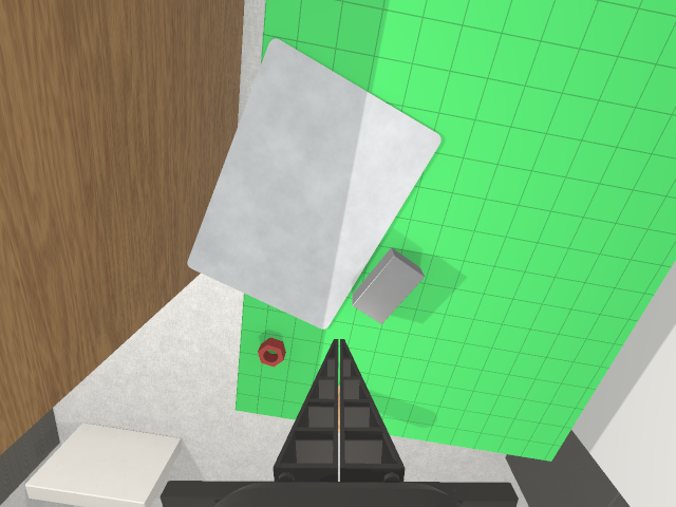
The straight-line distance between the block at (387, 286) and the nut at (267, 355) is 23.7 centimeters.
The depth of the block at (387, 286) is 43.0 centimeters.
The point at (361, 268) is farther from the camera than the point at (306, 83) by 8.3 centimeters.
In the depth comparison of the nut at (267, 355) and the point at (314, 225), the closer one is the point at (314, 225).
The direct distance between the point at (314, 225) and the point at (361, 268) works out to 9.5 centimeters.
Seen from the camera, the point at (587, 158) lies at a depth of 39.3 centimeters.
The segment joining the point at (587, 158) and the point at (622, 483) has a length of 60.0 centimeters.
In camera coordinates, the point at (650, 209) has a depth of 41.3 centimeters.
